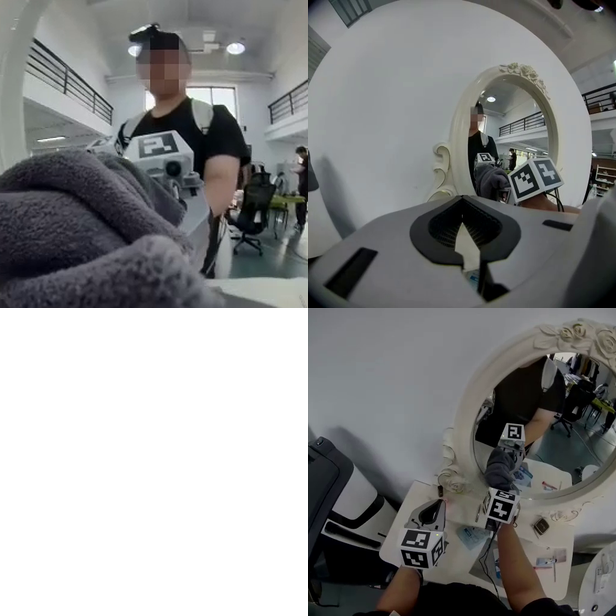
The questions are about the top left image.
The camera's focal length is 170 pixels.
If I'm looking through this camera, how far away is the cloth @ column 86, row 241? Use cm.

roughly 5.5 centimeters

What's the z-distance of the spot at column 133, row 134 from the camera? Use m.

roughly 0.630 meters

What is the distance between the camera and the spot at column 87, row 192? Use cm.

roughly 6.5 centimeters

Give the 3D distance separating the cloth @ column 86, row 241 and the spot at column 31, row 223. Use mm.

roughly 23 millimeters

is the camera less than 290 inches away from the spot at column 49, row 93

yep

